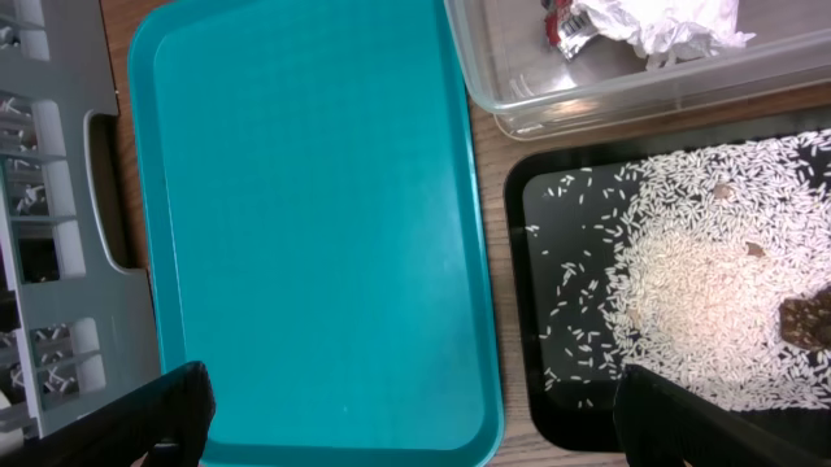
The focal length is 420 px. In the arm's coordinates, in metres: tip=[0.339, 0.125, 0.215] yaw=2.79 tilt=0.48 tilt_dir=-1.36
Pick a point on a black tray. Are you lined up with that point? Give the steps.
Black tray: at (578, 428)
Going straight down, the gripper lands at: (491, 274)
Gap right in the image: about 0.062 m
Gap up in the image: about -0.107 m
Image right, in the arm's axes = (cos(yaw), sin(yaw)) = (cos(2.79), sin(2.79)) = (-0.939, 0.344)
Image up, in the arm's axes = (-sin(yaw), cos(yaw)) = (-0.344, -0.939)
Move = gap right * image right + gap up * image up = 0.062 * (-0.939, 0.344) + (-0.107) * (-0.344, -0.939) = (-0.021, 0.122) m
Target = tip + move = (0.339, 0.125) + (-0.021, 0.122) = (0.318, 0.247) m
Length of the move = sqrt((-0.021)^2 + 0.122^2) = 0.124 m
Lined up (within 0.02 m)? 0.124 >= 0.02, so no
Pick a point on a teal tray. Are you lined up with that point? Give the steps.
Teal tray: at (321, 287)
Going straight down, the gripper lands at: (491, 274)
Gap right in the image: about -0.139 m
Gap up in the image: about -0.019 m
Image right, in the arm's axes = (cos(yaw), sin(yaw)) = (cos(2.79), sin(2.79)) = (-0.939, 0.344)
Image up, in the arm's axes = (-sin(yaw), cos(yaw)) = (-0.344, -0.939)
Move = gap right * image right + gap up * image up = -0.139 * (-0.939, 0.344) + (-0.019) * (-0.344, -0.939) = (0.137, -0.030) m
Target = tip + move = (0.339, 0.125) + (0.137, -0.030) = (0.476, 0.095) m
Length of the move = sqrt(0.137^2 + (-0.030)^2) = 0.140 m
Lined up (within 0.02 m)? 0.140 >= 0.02, so no
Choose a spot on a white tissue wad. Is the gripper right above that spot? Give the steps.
White tissue wad: at (677, 30)
Going straight down, the gripper lands at: (491, 274)
Gap right in the image: about 0.099 m
Gap up in the image: about 0.137 m
Image right, in the arm's axes = (cos(yaw), sin(yaw)) = (cos(2.79), sin(2.79)) = (-0.939, 0.344)
Image up, in the arm's axes = (-sin(yaw), cos(yaw)) = (-0.344, -0.939)
Move = gap right * image right + gap up * image up = 0.099 * (-0.939, 0.344) + 0.137 * (-0.344, -0.939) = (-0.140, -0.095) m
Target = tip + move = (0.339, 0.125) + (-0.140, -0.095) = (0.199, 0.030) m
Length of the move = sqrt((-0.140)^2 + (-0.095)^2) = 0.169 m
Lined up (within 0.02 m)? 0.169 >= 0.02, so no
